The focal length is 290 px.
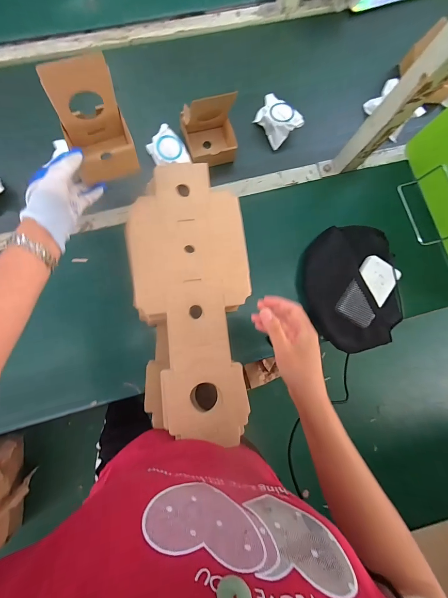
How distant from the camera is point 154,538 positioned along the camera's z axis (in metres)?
0.223

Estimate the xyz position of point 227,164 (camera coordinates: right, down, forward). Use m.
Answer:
(0.004, -0.310, 0.654)

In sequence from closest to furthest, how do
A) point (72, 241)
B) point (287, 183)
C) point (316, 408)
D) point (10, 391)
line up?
point (316, 408), point (10, 391), point (72, 241), point (287, 183)

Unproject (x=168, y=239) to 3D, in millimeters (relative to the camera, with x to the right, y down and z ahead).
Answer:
(-97, -103, 480)

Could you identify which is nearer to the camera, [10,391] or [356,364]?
[10,391]

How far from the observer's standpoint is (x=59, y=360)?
0.598 m

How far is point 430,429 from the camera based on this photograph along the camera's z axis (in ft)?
4.998

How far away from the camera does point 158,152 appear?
0.596 meters

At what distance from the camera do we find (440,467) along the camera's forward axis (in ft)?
4.995

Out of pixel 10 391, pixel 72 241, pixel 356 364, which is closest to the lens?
pixel 10 391

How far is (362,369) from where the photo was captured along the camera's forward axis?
1.658 m

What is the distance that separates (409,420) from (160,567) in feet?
5.674

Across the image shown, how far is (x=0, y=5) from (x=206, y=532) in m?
1.165

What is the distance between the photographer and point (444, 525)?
1.296 meters

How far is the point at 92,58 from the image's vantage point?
365mm

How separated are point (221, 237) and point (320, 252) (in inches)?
9.69

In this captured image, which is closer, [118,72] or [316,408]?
[316,408]

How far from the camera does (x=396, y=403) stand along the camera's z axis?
1.602 metres

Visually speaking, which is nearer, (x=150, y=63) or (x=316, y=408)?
(x=316, y=408)

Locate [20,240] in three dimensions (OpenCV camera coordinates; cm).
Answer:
(-25.0, -7.3, 33.5)

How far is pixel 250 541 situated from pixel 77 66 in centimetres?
56.6

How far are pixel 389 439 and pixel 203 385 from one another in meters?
1.581

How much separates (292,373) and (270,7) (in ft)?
2.924
